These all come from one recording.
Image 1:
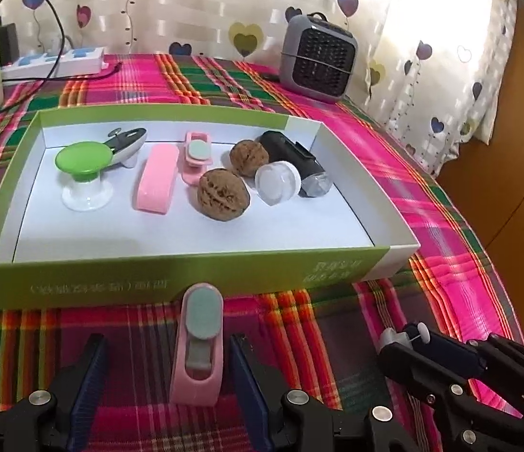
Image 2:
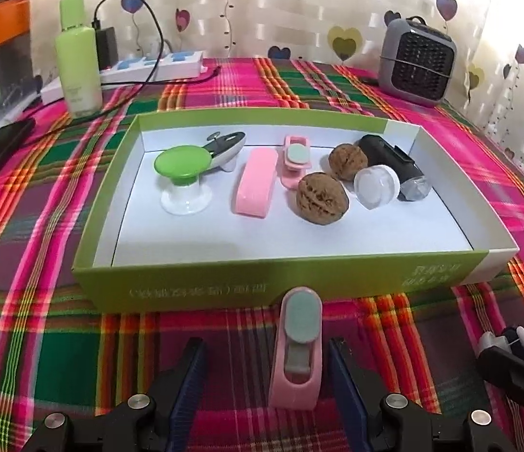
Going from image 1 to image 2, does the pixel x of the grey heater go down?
no
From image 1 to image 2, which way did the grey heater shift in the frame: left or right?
right
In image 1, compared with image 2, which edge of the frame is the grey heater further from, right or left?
right
